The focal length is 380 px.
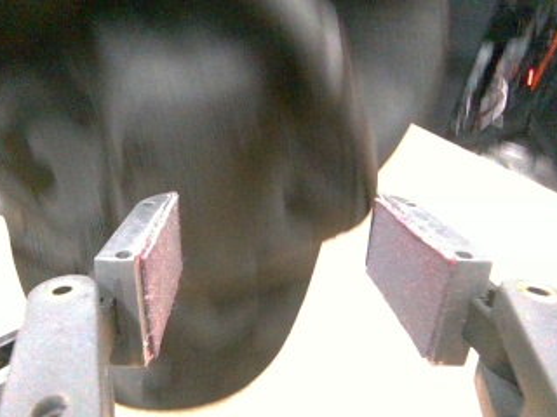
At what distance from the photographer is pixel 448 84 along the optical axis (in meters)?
1.556

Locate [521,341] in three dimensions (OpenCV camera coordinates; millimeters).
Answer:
(36, 20, 59)

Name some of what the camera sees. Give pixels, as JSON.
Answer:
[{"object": "blurred bag", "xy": [208, 131]}]

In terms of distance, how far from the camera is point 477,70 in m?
1.570

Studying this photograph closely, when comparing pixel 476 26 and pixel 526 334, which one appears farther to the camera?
pixel 476 26

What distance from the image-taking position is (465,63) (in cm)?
149.5

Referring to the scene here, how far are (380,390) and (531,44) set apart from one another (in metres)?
1.861

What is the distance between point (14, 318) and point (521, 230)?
48.6 centimetres

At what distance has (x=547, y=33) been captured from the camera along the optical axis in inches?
64.90

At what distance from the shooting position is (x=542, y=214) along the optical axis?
17.30 inches

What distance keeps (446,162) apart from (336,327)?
31.3 cm

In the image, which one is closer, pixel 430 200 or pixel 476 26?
pixel 430 200

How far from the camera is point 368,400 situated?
25.9 cm

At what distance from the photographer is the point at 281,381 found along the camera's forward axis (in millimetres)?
265

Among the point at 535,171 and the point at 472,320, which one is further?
the point at 535,171

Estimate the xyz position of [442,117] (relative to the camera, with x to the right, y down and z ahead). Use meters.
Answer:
(0.678, -0.380, 1.633)

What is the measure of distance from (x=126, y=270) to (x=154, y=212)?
0.025 metres

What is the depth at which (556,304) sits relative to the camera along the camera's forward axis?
0.214ft
